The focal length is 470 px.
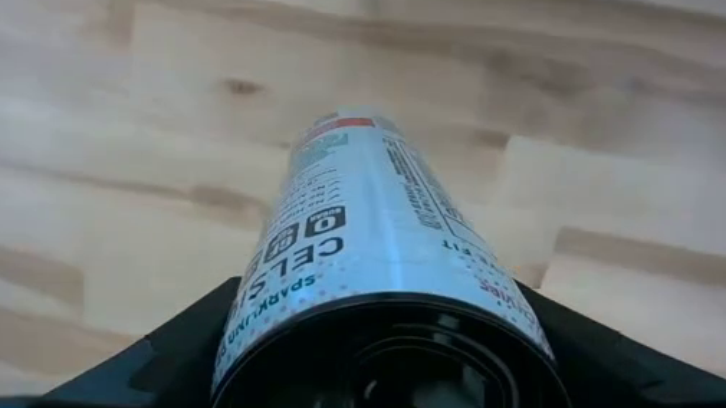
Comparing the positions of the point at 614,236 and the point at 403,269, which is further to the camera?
the point at 614,236

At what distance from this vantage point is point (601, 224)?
282 mm

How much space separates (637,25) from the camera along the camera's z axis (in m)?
0.259

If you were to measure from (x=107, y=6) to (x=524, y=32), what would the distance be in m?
0.232

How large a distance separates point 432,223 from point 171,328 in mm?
55

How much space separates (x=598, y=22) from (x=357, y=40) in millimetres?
129

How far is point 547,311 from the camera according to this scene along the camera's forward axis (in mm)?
86

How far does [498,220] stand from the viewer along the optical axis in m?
0.281

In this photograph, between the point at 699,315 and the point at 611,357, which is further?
the point at 699,315

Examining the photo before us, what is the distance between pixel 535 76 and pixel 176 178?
215 millimetres

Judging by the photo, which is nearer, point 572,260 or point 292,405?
point 292,405

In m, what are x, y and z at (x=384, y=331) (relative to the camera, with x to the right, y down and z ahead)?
(0.003, 0.021, 0.075)

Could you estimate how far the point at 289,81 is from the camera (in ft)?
0.869

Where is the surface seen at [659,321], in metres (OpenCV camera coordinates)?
(0.182, 0.073, 0.294)

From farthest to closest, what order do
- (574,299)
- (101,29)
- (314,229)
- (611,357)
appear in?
1. (574,299)
2. (101,29)
3. (314,229)
4. (611,357)

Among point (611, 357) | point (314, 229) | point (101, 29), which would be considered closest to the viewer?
point (611, 357)

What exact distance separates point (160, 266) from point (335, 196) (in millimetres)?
219

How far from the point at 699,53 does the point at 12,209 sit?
412 mm

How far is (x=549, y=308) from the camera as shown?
0.287ft

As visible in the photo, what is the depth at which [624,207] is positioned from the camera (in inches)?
11.00

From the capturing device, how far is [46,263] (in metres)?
0.288

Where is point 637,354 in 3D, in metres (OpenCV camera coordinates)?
(0.041, 0.022, 0.070)

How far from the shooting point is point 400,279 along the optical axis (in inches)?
3.02
